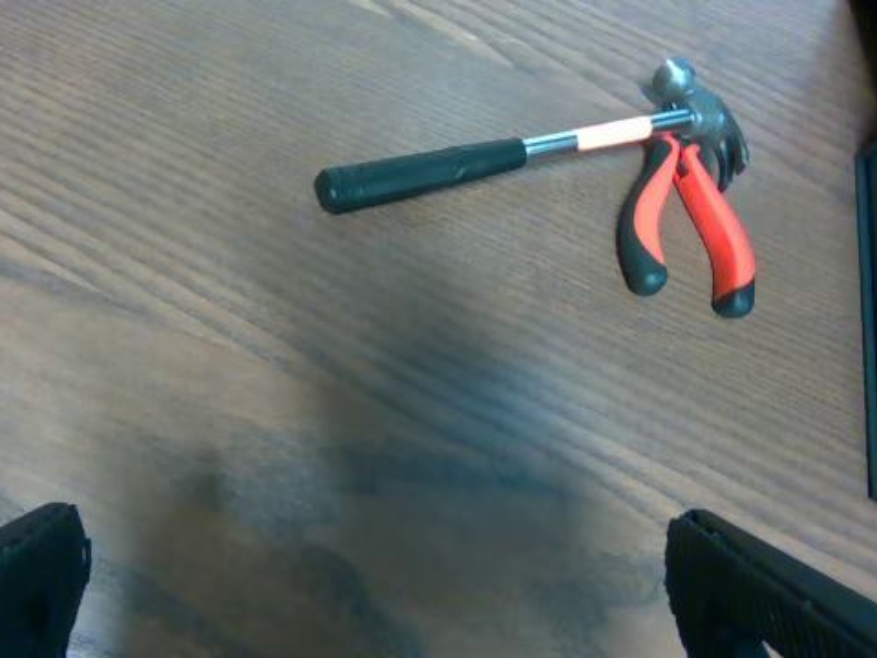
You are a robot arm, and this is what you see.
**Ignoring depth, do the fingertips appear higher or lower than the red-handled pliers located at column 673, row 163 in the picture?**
Lower.

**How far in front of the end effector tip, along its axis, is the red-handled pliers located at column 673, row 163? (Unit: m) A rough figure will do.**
0.18 metres.

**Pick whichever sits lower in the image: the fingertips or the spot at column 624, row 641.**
The spot at column 624, row 641.

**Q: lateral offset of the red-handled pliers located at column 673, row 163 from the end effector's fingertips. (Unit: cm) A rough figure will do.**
Right by 12 centimetres.

